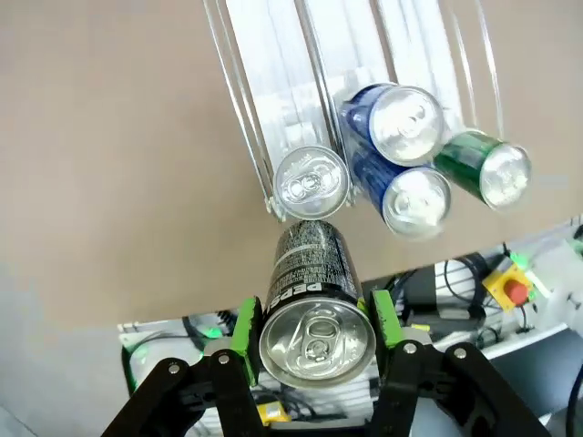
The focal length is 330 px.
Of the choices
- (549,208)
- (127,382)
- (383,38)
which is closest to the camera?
(383,38)

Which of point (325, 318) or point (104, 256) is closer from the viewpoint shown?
point (325, 318)

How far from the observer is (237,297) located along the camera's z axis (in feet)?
1.362

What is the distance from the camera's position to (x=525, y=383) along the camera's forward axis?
615 millimetres

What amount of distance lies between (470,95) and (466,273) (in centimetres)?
38.1

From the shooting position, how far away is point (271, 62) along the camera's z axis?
11.77 inches

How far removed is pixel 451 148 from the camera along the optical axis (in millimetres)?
254

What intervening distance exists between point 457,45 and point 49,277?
2.076 feet

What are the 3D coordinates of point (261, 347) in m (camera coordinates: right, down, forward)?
(-0.012, 0.050, 0.127)

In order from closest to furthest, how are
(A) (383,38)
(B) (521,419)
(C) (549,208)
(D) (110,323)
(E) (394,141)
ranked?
(B) (521,419), (E) (394,141), (A) (383,38), (C) (549,208), (D) (110,323)

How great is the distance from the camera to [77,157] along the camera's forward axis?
1.120 ft

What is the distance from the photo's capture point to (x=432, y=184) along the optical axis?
20.8 centimetres

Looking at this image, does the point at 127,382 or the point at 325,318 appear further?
the point at 127,382

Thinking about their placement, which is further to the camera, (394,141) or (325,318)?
(394,141)

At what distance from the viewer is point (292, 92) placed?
0.311 m

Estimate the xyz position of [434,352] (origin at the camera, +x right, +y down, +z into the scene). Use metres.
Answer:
(0.050, 0.045, 0.100)

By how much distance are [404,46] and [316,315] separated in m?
0.290

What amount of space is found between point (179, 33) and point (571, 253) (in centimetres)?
76.2

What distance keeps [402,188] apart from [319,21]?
0.195 meters

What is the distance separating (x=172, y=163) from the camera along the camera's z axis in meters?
0.347

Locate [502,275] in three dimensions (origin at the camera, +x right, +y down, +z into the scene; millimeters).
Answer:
(383, 95, 508)

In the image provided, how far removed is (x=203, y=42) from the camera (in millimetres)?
295

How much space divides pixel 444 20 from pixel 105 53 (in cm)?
37.3
